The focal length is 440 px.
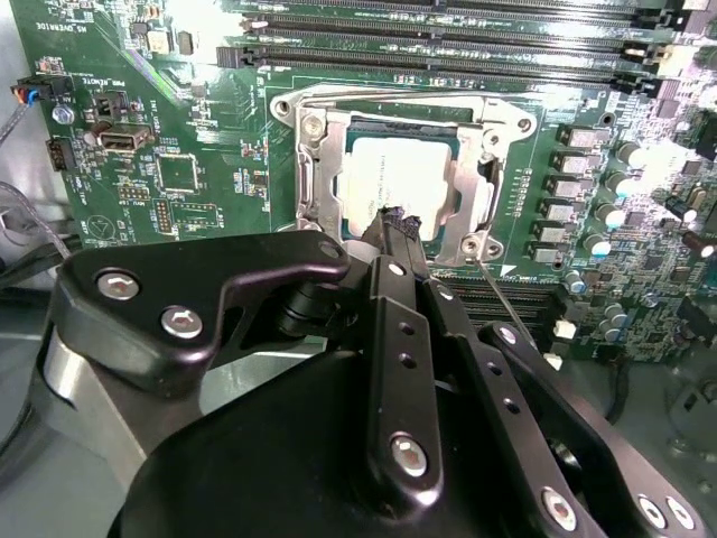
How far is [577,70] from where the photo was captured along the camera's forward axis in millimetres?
159

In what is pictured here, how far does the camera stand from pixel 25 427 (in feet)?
0.587

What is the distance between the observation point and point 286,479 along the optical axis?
6.2 centimetres

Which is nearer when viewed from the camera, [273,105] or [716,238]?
[273,105]

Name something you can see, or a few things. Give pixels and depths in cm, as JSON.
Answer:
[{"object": "lowered cpu cover", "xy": [317, 168], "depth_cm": 17.8}]

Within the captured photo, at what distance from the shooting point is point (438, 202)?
0.592 feet

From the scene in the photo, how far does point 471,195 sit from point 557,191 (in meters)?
0.039

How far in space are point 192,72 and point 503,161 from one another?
0.406 feet

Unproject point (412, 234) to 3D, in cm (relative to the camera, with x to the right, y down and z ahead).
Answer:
(1.8, -1.1, 14.8)

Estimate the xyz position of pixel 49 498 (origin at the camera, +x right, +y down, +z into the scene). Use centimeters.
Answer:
(-10.9, 8.2, 15.6)

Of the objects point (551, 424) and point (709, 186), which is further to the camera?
point (709, 186)

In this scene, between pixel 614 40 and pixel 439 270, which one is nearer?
pixel 614 40

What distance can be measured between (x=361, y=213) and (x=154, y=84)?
0.094m

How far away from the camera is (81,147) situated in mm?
181

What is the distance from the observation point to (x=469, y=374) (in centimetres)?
9.0

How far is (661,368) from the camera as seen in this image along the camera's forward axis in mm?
235

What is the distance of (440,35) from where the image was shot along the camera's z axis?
0.504ft

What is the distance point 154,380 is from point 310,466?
2.8 centimetres
